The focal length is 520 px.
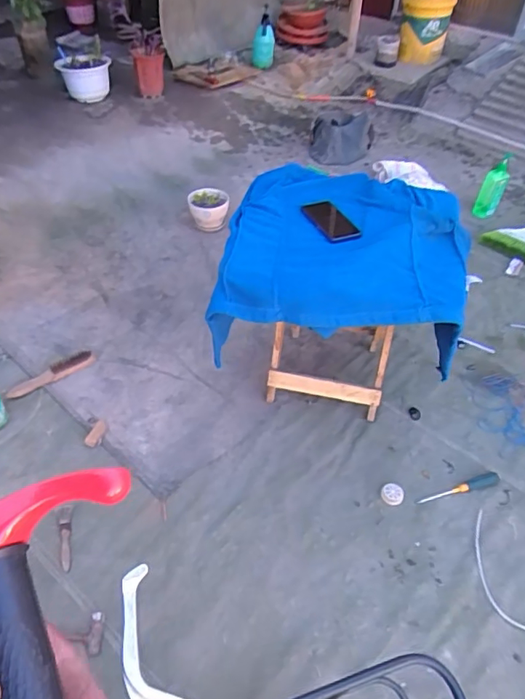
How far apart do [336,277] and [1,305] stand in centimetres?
126.0

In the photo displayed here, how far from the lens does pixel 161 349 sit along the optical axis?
1.541 m

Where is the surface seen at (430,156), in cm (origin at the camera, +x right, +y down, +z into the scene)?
(70.3, -80.6, 215.5)

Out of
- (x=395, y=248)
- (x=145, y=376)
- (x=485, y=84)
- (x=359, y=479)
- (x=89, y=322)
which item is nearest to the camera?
(x=395, y=248)

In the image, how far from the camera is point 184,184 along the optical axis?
2080 millimetres

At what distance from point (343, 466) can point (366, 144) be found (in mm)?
1444

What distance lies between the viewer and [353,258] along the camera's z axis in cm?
103.4

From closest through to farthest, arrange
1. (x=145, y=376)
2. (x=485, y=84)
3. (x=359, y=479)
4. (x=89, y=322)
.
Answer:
1. (x=359, y=479)
2. (x=145, y=376)
3. (x=89, y=322)
4. (x=485, y=84)

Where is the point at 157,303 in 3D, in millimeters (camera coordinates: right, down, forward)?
(-341, -150, 1674)

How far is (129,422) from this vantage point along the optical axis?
1.379 metres

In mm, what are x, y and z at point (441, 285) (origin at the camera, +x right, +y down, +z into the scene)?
(342, -123, 984)

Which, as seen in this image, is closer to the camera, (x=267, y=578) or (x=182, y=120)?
(x=267, y=578)

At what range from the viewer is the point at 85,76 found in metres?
2.229

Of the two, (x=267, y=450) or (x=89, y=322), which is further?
(x=89, y=322)

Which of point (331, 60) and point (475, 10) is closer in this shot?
point (475, 10)

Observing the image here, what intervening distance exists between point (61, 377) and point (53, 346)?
140mm

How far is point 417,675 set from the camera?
96.4cm

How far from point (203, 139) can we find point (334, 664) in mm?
2007

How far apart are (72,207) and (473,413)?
1.573 meters

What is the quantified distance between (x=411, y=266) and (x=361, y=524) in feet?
1.902

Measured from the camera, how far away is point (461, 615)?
1030 mm

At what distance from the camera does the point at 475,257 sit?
5.870 feet

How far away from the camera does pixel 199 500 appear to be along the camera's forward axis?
1.217 metres
